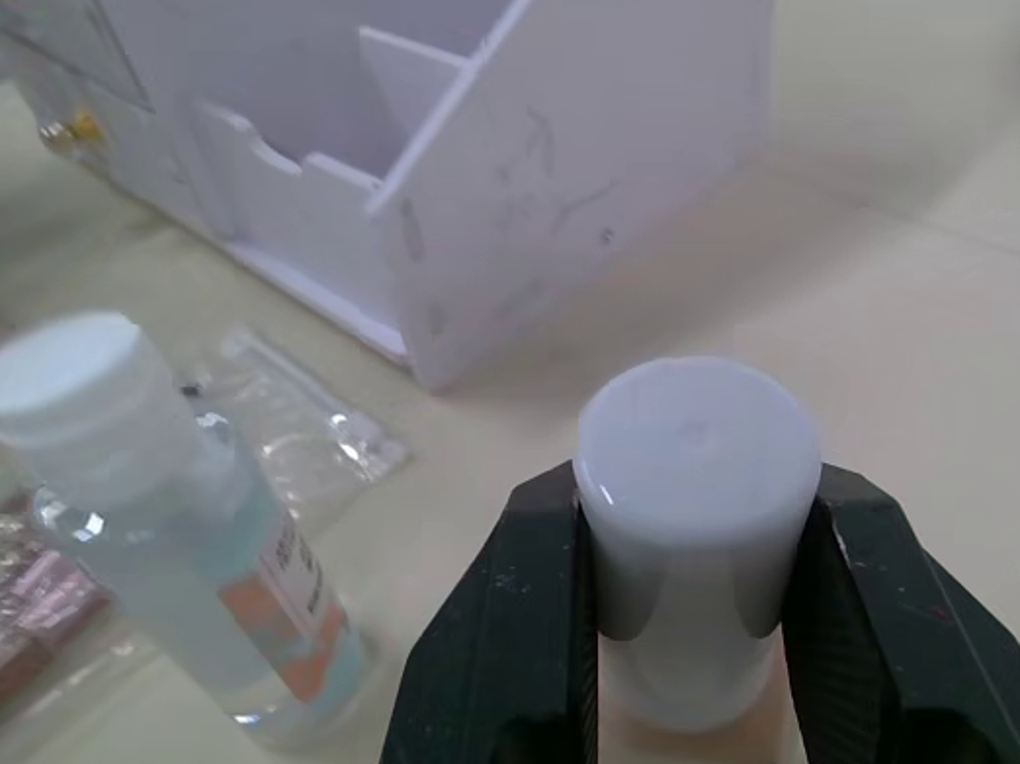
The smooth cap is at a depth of 7.7 centimetres.
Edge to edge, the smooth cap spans 2.2 centimetres.
